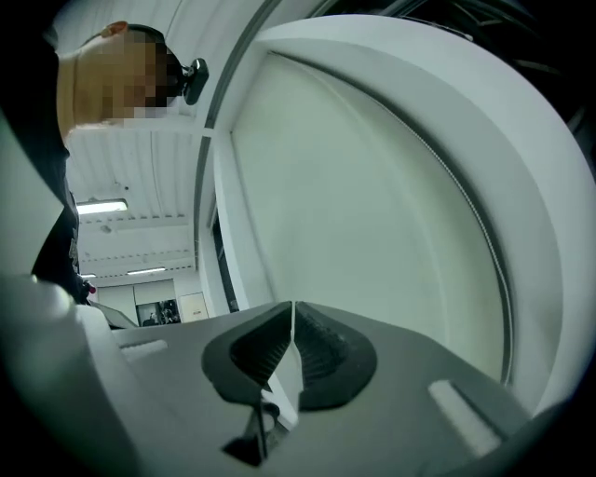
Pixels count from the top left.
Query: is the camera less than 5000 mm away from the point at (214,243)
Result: Yes.
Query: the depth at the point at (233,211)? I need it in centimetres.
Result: 74.0 cm.
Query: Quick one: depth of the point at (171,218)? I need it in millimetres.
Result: 2026 mm.
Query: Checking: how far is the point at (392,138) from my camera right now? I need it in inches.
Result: 9.4 in.
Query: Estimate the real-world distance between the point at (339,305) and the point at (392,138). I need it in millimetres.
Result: 440 mm.
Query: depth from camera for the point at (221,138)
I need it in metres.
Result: 0.972 m.
